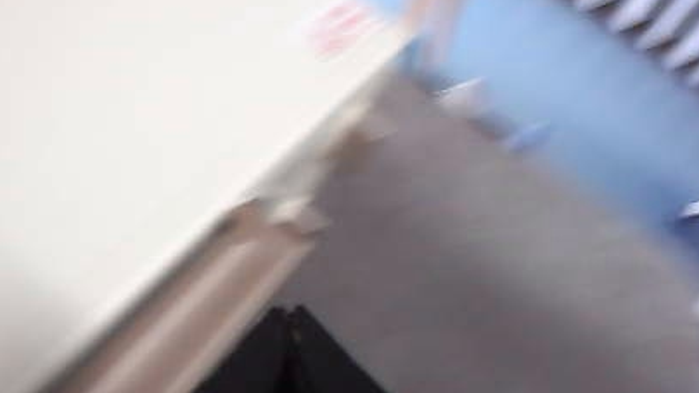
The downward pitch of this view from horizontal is 41 degrees.
